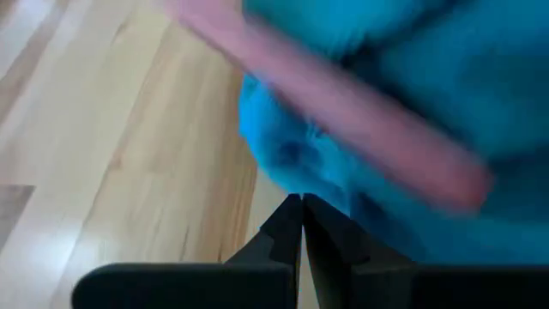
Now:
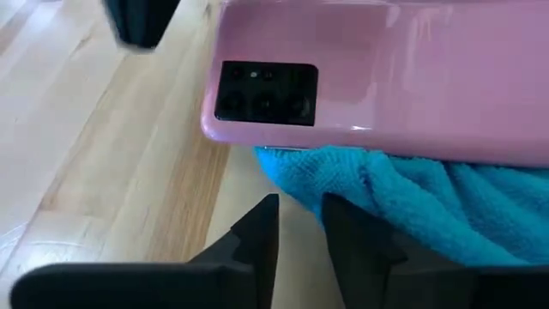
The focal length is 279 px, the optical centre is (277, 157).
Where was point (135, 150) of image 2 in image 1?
[184, 118]
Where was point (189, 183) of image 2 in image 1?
[235, 141]
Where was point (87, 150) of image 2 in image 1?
[141, 120]
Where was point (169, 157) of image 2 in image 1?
[215, 122]
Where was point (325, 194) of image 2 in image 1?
on the gripper
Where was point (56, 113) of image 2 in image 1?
[108, 91]
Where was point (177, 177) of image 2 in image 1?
[224, 137]
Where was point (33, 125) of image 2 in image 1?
[90, 102]
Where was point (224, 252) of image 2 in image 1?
on the gripper
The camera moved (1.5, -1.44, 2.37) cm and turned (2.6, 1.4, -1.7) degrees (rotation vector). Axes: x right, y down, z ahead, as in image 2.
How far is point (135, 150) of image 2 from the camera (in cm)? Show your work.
In image 1: (184, 118)
Lens distortion: small
Without the rotation = (184, 118) rotated by (-2.6, -1.4, 1.7) degrees = (178, 128)
Shift in x = 178 - 135 = 43 px
Pixels from centre = 178 - 277 = -99 px
Depth = (focal length * move right - pixels from centre * move ahead) / shift = (279 * 1.5 - (-99) * 2.37) / 43 = (418.5 - (-234.63)) / 43 = 653.13 / 43 = 15.2 cm
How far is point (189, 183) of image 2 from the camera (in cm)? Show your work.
In image 1: (235, 141)
Lens distortion: small
Without the rotation = (235, 141) rotated by (-2.6, -1.4, 1.7) degrees = (228, 152)
Shift in x = 228 - 189 = 39 px
Pixels from centre = 228 - 277 = -49 px
Depth = (focal length * move right - pixels from centre * move ahead) / shift = (279 * 1.5 - (-49) * 2.37) / 39 = (418.5 - (-116.13)) / 39 = 534.63 / 39 = 13.7 cm
